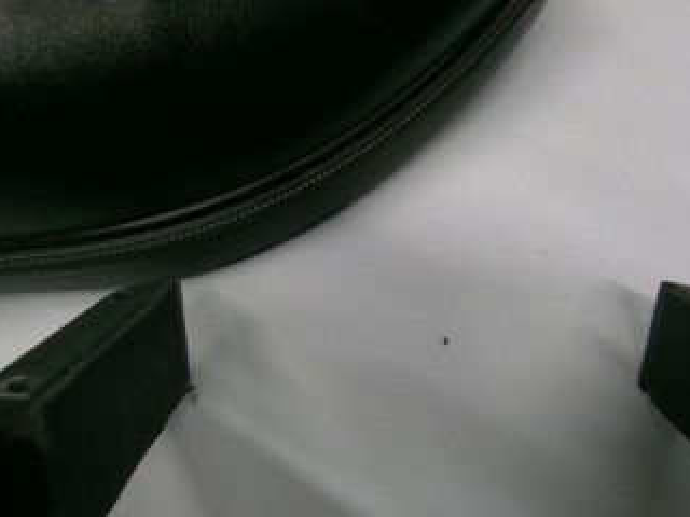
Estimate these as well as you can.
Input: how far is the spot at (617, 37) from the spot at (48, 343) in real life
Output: 0.177 meters.
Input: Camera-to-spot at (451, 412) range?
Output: 0.113 meters.
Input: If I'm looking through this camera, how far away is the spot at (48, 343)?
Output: 0.067 meters.
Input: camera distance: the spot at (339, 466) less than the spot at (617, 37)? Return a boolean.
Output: True
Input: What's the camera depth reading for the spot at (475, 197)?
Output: 0.132 meters.
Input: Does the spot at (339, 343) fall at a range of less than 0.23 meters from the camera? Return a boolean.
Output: True
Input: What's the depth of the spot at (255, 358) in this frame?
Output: 0.121 meters.
